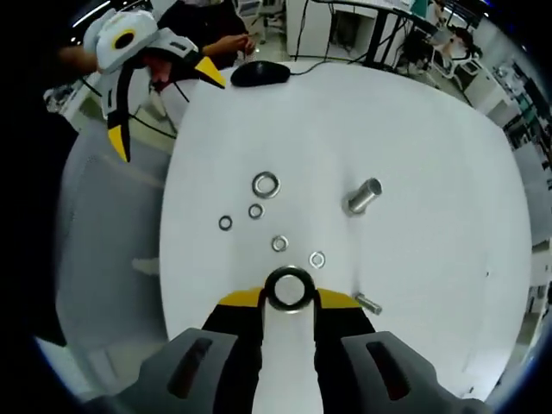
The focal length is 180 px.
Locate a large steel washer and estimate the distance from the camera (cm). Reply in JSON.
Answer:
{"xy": [290, 288], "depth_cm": 19.8}

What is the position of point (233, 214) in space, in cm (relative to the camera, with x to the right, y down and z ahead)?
(-6.2, 0.4, 22.2)

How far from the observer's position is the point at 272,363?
0.174 meters

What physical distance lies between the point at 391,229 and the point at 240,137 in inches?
9.71

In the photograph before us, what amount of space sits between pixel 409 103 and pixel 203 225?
437mm

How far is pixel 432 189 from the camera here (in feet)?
0.718

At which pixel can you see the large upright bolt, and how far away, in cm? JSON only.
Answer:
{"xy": [364, 196], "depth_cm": 16.1}

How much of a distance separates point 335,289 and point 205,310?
165 mm

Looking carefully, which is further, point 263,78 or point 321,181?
point 263,78

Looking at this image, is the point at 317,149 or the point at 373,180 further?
the point at 317,149

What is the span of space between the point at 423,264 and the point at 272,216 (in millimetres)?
222

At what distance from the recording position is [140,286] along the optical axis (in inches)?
7.54

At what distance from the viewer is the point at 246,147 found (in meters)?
0.244

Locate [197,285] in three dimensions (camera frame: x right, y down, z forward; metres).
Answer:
(-0.110, 0.096, 0.202)

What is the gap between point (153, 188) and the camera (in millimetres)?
233

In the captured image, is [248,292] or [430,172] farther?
[430,172]

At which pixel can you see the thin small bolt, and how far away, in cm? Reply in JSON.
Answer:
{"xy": [368, 303], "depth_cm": 15.4}

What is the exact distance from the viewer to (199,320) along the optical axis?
0.625 feet

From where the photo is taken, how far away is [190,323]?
0.189 meters

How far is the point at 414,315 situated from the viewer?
176 mm
